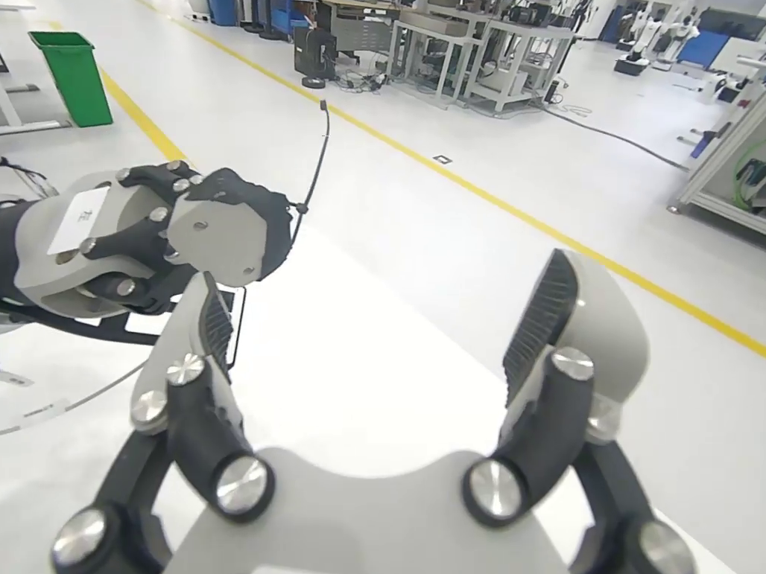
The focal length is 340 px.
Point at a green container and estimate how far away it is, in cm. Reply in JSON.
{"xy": [69, 54], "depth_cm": 186.5}
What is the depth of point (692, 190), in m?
2.40
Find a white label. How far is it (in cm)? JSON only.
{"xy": [76, 226], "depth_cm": 16.1}
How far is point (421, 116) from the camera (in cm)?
325.0
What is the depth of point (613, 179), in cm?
276.9
